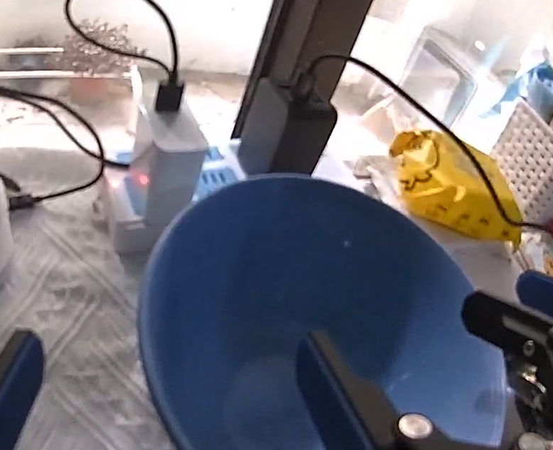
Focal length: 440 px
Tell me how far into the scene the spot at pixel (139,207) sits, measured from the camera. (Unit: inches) ~9 inches
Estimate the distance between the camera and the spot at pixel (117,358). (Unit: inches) ~8 inches
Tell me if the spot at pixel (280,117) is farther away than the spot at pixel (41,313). Yes
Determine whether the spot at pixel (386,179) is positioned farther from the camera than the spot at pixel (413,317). Yes
